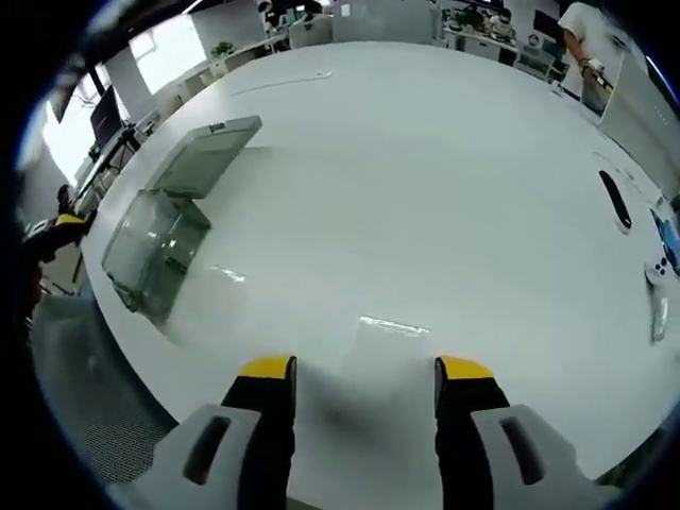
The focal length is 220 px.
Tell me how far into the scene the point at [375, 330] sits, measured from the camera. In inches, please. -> The point at [375, 330] appears at a camera distance of 5.3 in.
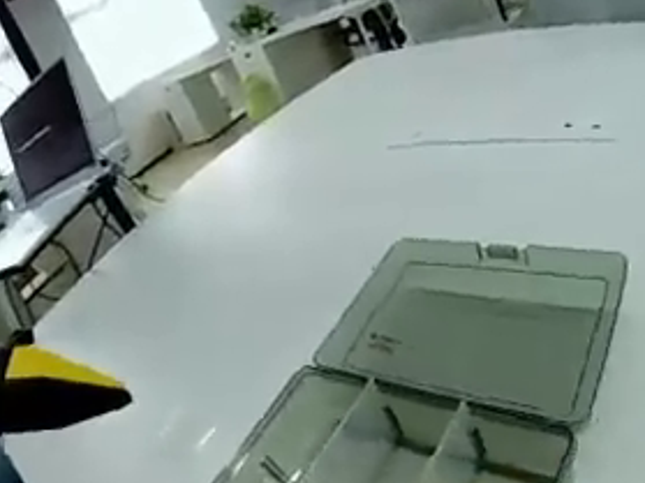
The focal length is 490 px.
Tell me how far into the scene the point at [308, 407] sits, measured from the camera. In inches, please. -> The point at [308, 407] appears at a camera distance of 11.0 in.
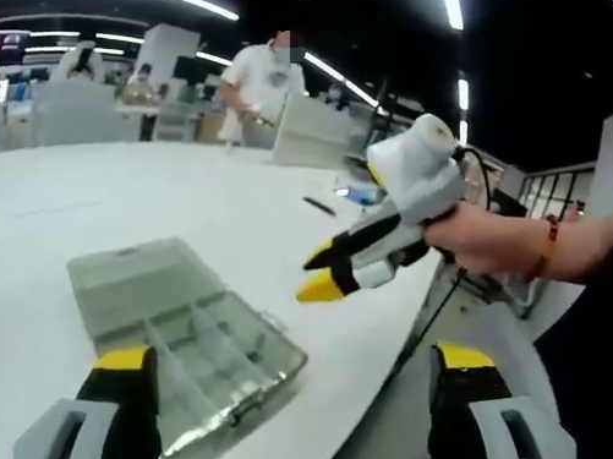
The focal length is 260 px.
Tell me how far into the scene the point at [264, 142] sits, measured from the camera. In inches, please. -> The point at [264, 142] appears at a camera distance of 60.6 in.
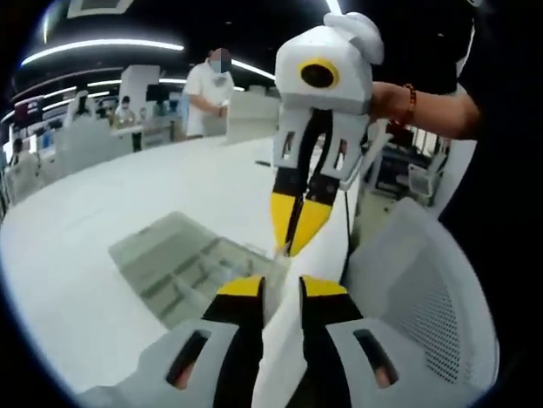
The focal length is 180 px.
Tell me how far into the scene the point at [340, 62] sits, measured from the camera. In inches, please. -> The point at [340, 62] appears at a camera distance of 3.2 in.
